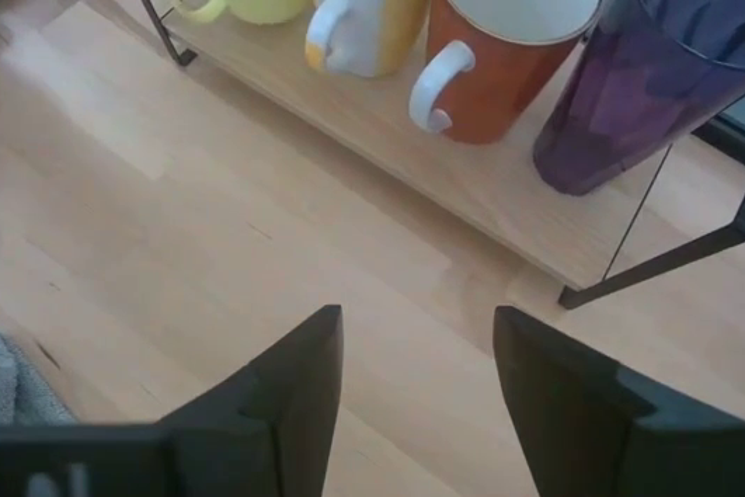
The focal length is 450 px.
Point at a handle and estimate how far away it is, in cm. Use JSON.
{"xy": [452, 62], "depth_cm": 24.9}
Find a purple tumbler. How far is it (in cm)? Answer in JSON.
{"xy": [681, 55], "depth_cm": 21.1}
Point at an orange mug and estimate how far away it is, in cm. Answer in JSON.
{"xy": [500, 42], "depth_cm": 24.0}
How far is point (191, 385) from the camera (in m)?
0.327
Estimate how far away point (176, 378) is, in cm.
32.8
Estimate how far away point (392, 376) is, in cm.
33.8
